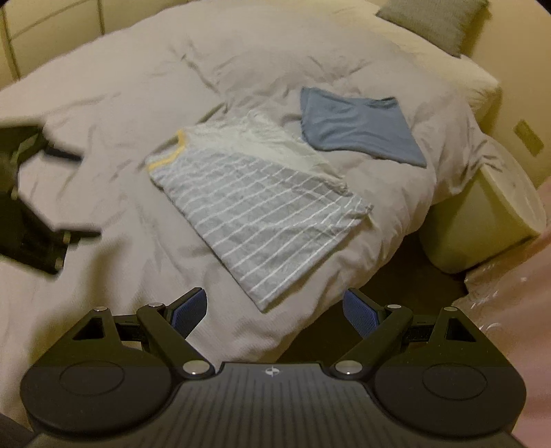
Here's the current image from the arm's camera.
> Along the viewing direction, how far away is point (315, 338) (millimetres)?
829
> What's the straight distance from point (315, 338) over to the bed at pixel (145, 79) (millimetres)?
986
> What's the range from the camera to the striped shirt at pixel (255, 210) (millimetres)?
373
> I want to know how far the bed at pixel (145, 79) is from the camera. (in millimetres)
558
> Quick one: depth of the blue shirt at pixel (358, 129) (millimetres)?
502
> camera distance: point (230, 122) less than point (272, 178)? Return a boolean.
False
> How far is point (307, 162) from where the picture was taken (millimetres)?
403
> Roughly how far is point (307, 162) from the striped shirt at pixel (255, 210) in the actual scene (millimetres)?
120
